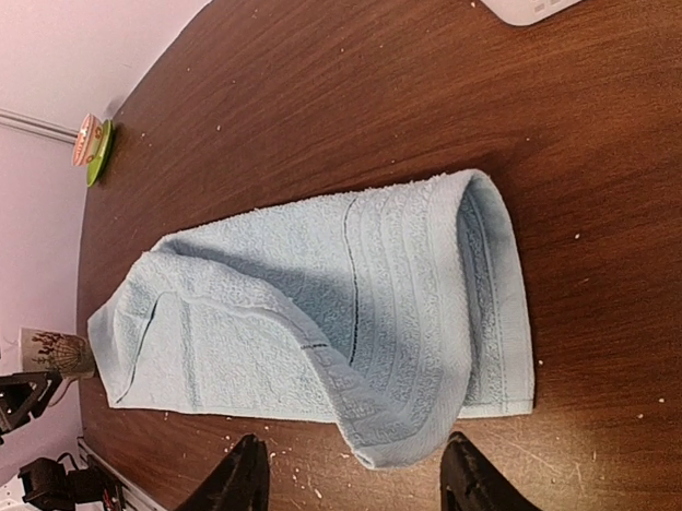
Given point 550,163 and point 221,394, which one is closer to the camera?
point 550,163

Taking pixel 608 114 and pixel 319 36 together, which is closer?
pixel 608 114

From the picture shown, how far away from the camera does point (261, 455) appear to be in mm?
94

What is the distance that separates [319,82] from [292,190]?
0.09 meters

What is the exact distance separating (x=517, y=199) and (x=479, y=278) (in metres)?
0.04

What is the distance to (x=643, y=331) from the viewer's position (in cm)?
12.1

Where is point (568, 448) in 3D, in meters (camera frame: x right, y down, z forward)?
(0.104, 0.089, 0.132)

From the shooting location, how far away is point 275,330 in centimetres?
25.1

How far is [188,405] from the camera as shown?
308mm

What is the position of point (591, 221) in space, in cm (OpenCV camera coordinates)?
(11.4, -1.6, 14.2)

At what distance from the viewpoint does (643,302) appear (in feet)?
0.40

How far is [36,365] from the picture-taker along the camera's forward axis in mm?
440

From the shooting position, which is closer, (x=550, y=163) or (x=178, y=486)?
(x=550, y=163)

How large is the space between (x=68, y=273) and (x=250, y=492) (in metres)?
0.88

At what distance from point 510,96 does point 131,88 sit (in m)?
0.78

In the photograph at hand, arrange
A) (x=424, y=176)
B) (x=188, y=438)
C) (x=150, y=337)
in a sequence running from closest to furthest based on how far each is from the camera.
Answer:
(x=424, y=176)
(x=188, y=438)
(x=150, y=337)

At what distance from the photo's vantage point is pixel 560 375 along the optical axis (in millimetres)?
142

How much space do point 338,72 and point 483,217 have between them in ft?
0.53

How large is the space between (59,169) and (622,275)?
104.1 centimetres

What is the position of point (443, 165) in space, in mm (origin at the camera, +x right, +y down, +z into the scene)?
(56, -49, 194)

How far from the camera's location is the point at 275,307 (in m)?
0.20

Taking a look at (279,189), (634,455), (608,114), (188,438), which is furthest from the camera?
(188,438)

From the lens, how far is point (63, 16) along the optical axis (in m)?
0.43
